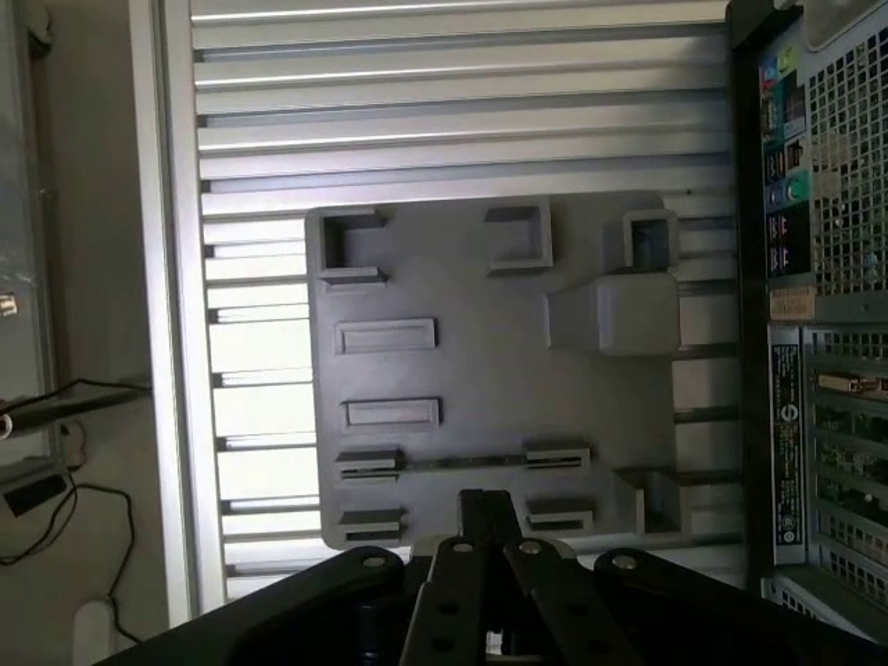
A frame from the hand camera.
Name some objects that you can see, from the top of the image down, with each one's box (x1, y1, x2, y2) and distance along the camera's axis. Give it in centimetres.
computer tower: [727, 0, 888, 642], 27.5 cm
black cable: [0, 476, 143, 644], 122.5 cm

